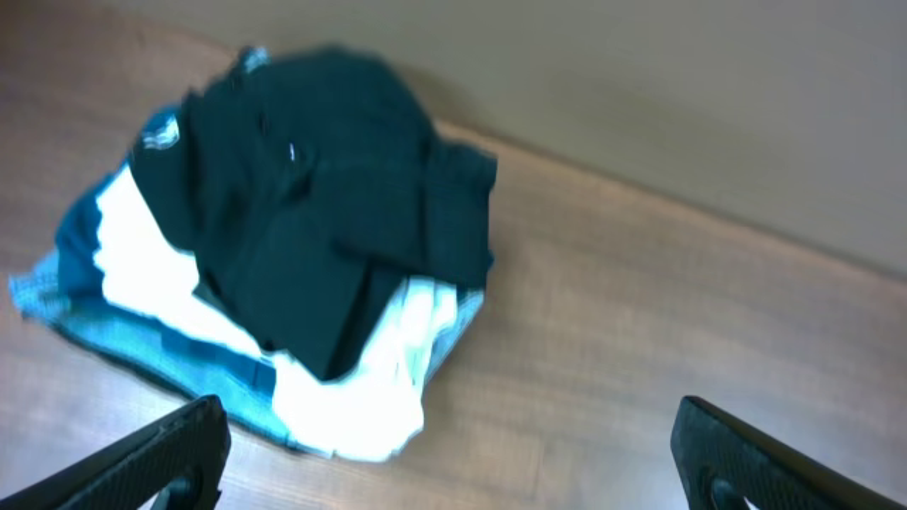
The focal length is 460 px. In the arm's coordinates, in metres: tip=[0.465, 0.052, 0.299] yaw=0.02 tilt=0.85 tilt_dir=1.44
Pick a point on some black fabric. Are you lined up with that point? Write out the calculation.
Black fabric: pixel (309, 186)
Where the gripper would land if lowered straight down: (396, 432)
Error right in the picture ≈ -0.058 m
Error up in the picture ≈ 0.128 m
Picture right, in the arm's axes = (cos(yaw), sin(yaw)) = (cos(0.02), sin(0.02)) = (1.000, 0.020)
Picture up, in the arm's axes = (-sin(yaw), cos(yaw)) = (-0.020, 1.000)
Move = error right · picture right + error up · picture up = -0.058 · (1.000, 0.020) + 0.128 · (-0.020, 1.000) = (-0.061, 0.127) m
New position = tip + move = (0.465, 0.052) + (-0.061, 0.127) = (0.404, 0.179) m
Length of the move = √((-0.061)² + 0.127²) = 0.141 m
Lined up (within 0.02 m)? 0.141 ≥ 0.02, so no
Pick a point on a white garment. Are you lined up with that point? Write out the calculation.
White garment: pixel (350, 417)
Where the gripper would land if lowered straight down: (396, 432)
Error right in the picture ≈ -0.027 m
Error up in the picture ≈ 0.008 m
Picture right, in the arm's axes = (cos(yaw), sin(yaw)) = (cos(0.02), sin(0.02)) = (1.000, 0.020)
Picture up, in the arm's axes = (-sin(yaw), cos(yaw)) = (-0.020, 1.000)
Move = error right · picture right + error up · picture up = -0.027 · (1.000, 0.020) + 0.008 · (-0.020, 1.000) = (-0.027, 0.007) m
New position = tip + move = (0.465, 0.052) + (-0.027, 0.007) = (0.438, 0.059) m
Length of the move = √((-0.027)² + 0.007²) = 0.028 m
Lined up (within 0.02 m)? 0.028 ≥ 0.02, so no
